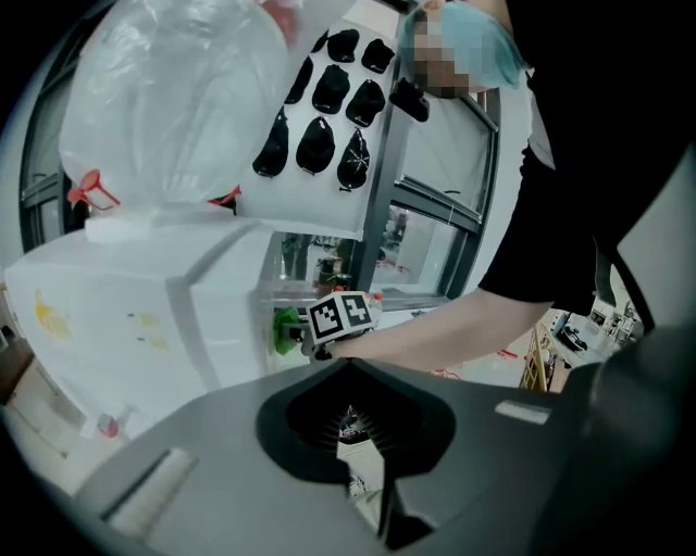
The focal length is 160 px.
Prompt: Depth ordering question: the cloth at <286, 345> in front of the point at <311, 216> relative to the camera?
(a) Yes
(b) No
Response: (a)

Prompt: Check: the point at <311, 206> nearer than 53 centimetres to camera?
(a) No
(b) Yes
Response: (a)

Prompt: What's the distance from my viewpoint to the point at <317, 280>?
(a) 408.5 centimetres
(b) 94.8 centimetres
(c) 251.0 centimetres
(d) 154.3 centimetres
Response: (b)

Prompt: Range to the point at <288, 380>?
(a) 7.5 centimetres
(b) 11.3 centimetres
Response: (a)

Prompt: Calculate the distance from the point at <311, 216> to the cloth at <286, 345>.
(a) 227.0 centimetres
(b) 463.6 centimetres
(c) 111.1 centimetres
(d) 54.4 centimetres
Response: (d)

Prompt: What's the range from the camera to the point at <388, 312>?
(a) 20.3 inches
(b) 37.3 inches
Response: (b)

